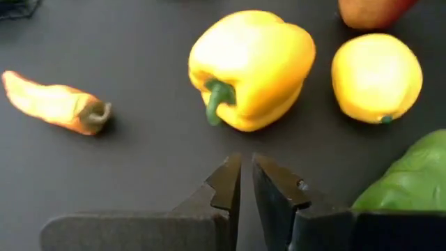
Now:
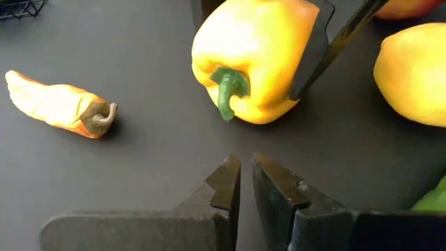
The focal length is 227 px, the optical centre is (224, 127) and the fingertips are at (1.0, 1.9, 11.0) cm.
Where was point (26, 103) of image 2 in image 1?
[23, 102]
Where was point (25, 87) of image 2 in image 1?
[22, 87]
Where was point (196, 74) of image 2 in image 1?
[192, 80]
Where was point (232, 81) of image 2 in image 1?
[222, 91]
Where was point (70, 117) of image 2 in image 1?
[67, 116]
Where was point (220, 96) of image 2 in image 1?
[210, 103]
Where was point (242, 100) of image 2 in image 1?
[230, 108]
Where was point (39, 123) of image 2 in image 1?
[35, 120]
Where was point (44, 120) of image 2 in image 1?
[41, 117]
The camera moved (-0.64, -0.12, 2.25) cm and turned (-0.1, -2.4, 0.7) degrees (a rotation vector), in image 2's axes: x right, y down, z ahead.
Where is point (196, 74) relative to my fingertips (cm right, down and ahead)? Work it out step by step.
Same point in image 1: (192, 80)
Lens distortion: small
With the camera's turn undone = (192, 80) rotated by (0.1, 2.4, -0.7) degrees = (201, 80)
Disparity in y = 80 − 74 = 6 px, too small to triangulate
Depth by eye ≈ 14.9 cm
Right of the camera = (x − centre x) × depth ÷ focal length = (196 − 224) × 14.9 ÷ 227 = -1.8 cm
Down from the camera = (y − centre y) × depth ÷ focal length = (74 − 127) × 14.9 ÷ 227 = -3.5 cm
From the fingertips = (right, down, depth) − fingertips = (-1.8, -3.5, 14.9) − (1.0, 1.9, 11.0) = (-2.8, -5.4, 3.9) cm
Would the fingertips close on that exact spot? no
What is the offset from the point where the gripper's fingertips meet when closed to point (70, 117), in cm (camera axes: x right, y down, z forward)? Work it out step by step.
Same point in image 1: (67, 116)
Lens distortion: small
With the camera's turn undone = (67, 116) rotated by (0.1, 2.4, -0.7) degrees = (81, 118)
Disparity in x = 81 − 70 = 11 px
Pixels from centre = 81 − 224 = -143 px
Depth = (focal length × move right − pixels from centre × move ahead) ÷ disparity = (227 × (-0.64) − (-143) × 2.25) ÷ 11 = (-145.28 − (-321.75)) ÷ 11 = 176.47 ÷ 11 = 16.0 cm
Right of the camera ≈ -11.0 cm
Down from the camera ≈ -0.7 cm
From the fingertips = (right, down, depth) − fingertips = (-11.0, -0.7, 16.0) − (1.0, 1.9, 11.0) = (-12.0, -2.6, 5.0) cm
Would the fingertips close on that exact spot? no
